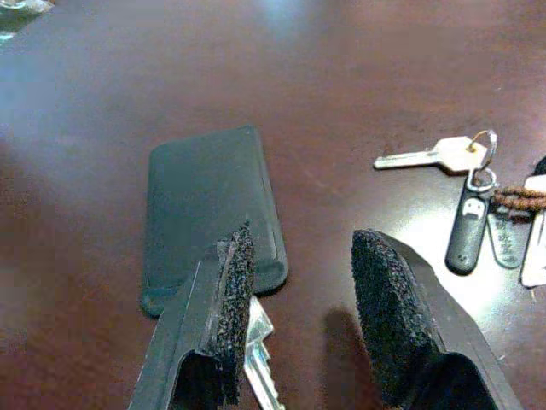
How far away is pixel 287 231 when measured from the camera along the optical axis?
14.9 cm

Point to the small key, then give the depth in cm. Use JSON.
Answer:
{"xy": [259, 350], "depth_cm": 11.8}

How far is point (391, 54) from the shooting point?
217 mm

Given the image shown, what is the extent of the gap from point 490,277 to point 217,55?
0.759ft

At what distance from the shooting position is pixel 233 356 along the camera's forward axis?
70 mm

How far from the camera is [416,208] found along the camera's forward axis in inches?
5.70

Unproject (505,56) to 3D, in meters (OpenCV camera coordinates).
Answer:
(0.131, -0.081, 0.195)

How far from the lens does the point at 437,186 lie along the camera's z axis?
0.491 feet

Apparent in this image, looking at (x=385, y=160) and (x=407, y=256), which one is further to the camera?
(x=385, y=160)

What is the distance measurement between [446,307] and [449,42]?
19.9 cm

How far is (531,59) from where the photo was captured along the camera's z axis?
0.189 meters

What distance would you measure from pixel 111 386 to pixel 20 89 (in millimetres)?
282

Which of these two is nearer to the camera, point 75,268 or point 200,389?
point 200,389

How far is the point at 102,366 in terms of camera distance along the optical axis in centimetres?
12.6

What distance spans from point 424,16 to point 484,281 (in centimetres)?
19.6

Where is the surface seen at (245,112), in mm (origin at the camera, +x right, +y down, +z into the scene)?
(-17, -53, 210)

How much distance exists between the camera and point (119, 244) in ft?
0.528
